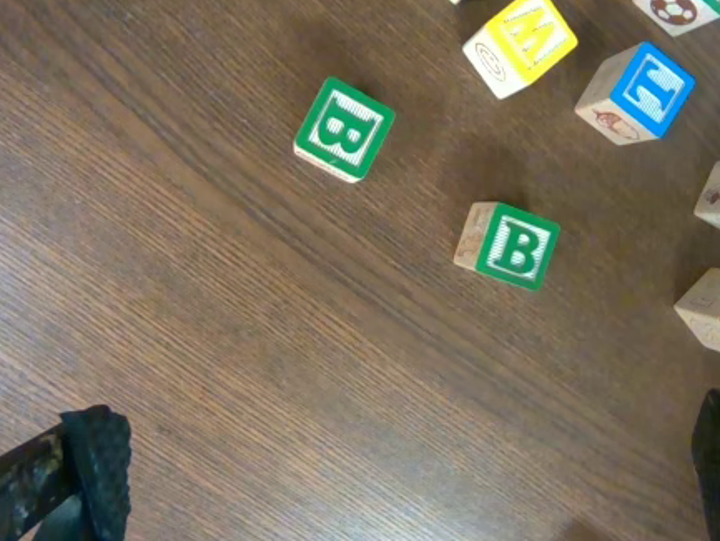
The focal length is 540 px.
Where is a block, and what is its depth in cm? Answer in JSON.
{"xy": [524, 40], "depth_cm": 21.6}
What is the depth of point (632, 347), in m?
0.27
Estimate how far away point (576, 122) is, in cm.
25.5
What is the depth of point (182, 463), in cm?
23.2
